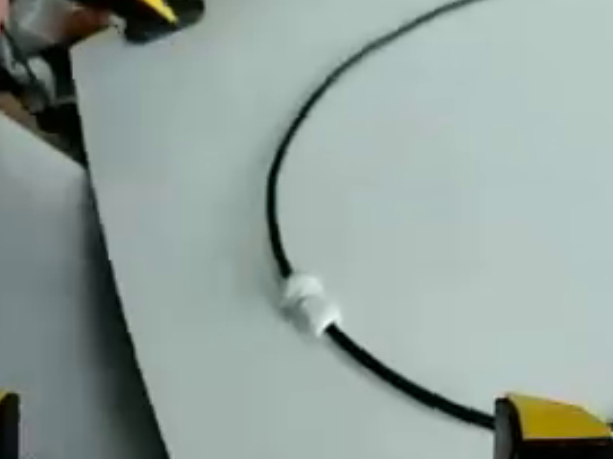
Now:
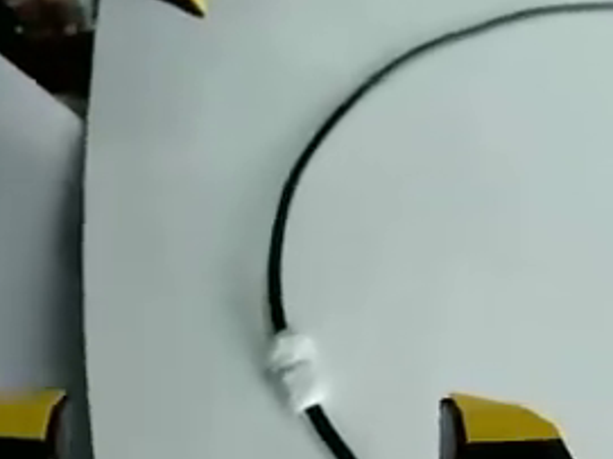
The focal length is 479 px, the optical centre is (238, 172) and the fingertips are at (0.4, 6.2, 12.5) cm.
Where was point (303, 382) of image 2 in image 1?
[316, 309]
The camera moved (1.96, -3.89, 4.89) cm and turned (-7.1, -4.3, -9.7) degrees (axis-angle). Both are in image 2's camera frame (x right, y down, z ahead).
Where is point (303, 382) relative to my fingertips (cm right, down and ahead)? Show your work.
Match in image 1: (316, 309)
Lens distortion: too large to triangulate
Estimated depth ≈ 18.1 cm
Right of the camera ≈ 2.6 cm
Down from the camera ≈ 8.6 cm
Offset = (right, down, depth) − fingertips = (2.6, 8.6, 18.1) − (0.4, 6.2, 12.5) = (2.2, 2.4, 5.6) cm
Would the fingertips close on that exact spot? no
